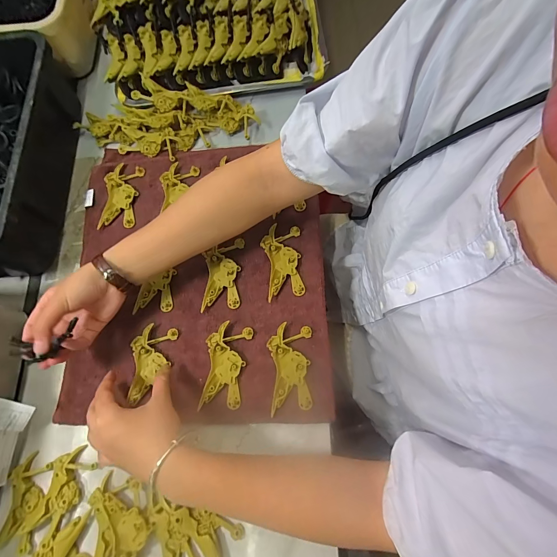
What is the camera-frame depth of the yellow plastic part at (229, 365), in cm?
37.8
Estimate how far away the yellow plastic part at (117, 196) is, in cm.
45.3
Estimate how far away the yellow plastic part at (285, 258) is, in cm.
41.2
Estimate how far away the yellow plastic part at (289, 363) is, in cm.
37.3
